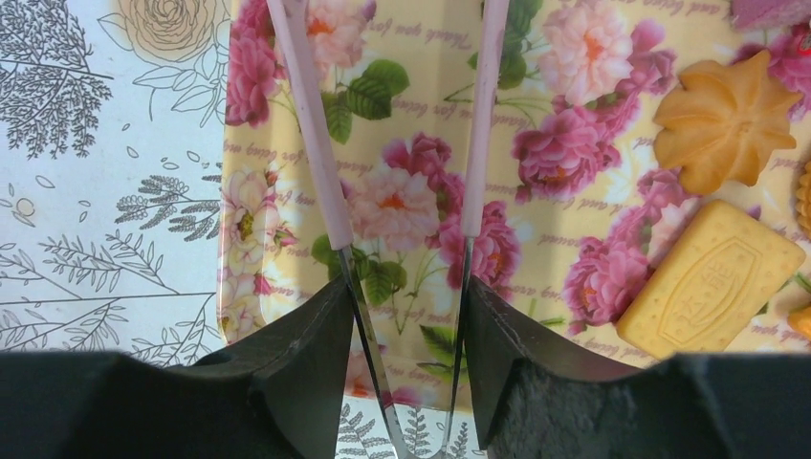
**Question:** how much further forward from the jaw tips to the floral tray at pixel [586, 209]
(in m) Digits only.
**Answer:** 0.017

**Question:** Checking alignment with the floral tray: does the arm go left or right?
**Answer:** right

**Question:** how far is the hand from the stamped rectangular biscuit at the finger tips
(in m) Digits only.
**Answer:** 0.108

